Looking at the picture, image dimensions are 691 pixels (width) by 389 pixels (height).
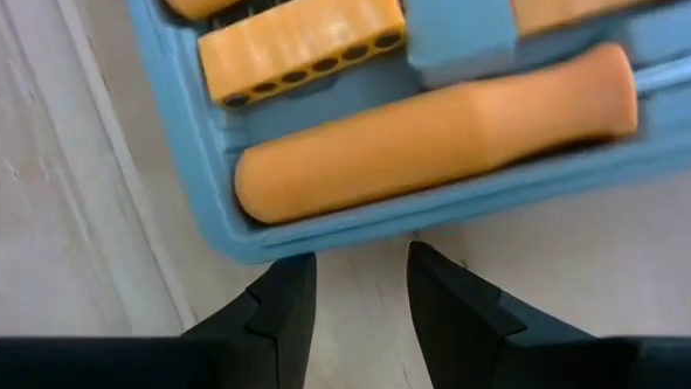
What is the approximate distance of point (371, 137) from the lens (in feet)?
0.28

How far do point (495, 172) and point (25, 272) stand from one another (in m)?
0.17

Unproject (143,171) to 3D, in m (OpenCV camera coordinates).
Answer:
(-0.068, -0.008, 0.126)

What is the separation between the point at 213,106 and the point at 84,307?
0.10 m

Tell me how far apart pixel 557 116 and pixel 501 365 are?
5.3 cm

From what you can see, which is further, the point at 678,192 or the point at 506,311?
the point at 678,192

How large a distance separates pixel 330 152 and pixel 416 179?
0.068 ft

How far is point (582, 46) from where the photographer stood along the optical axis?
0.09 metres

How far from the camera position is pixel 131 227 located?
0.13m

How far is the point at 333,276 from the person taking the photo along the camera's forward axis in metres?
0.12

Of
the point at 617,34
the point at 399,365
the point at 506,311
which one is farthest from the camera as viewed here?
the point at 399,365

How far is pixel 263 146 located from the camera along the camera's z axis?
96 millimetres

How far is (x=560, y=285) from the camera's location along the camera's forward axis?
4.29 inches

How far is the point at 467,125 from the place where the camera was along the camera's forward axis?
0.08 metres

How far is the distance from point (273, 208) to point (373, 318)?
5.1 centimetres

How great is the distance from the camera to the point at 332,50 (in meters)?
0.09

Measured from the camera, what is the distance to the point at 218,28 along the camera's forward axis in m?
0.10

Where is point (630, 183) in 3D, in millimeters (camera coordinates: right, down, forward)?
(76, -3, 102)

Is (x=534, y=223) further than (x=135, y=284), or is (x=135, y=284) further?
(x=135, y=284)

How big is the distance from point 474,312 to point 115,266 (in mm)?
123

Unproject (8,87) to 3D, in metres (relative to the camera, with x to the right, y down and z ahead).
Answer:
(-0.117, -0.037, 0.130)

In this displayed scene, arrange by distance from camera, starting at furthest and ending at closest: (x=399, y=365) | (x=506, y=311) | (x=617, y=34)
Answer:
(x=399, y=365), (x=617, y=34), (x=506, y=311)

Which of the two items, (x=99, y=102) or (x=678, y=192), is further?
(x=99, y=102)
